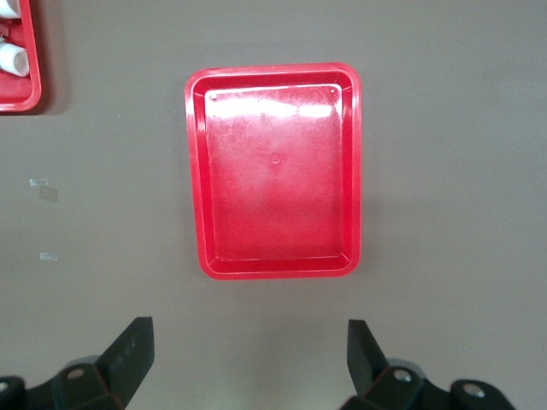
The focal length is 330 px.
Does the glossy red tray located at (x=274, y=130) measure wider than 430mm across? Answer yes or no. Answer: No
